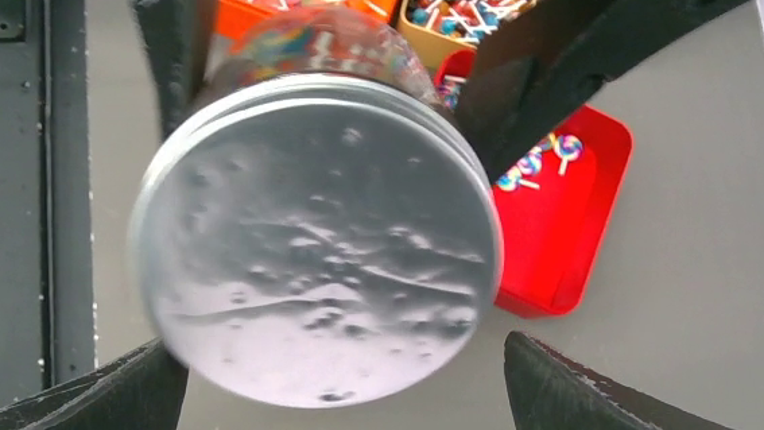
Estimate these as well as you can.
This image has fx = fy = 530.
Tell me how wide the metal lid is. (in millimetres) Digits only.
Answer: 79
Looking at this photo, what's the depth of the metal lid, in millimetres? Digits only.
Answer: 116
